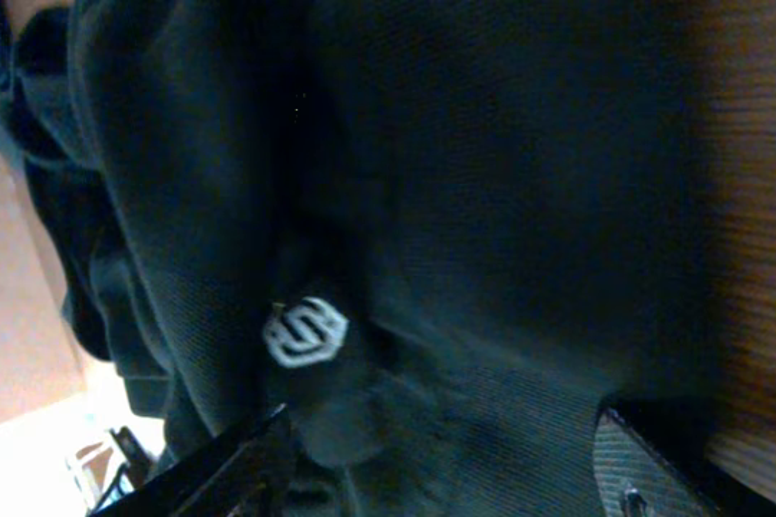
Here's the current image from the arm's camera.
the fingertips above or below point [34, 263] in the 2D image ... below
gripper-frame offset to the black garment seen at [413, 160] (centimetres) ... 0.7 to the left, then 4.9 up, then 2.7 forward
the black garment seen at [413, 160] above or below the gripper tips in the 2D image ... above
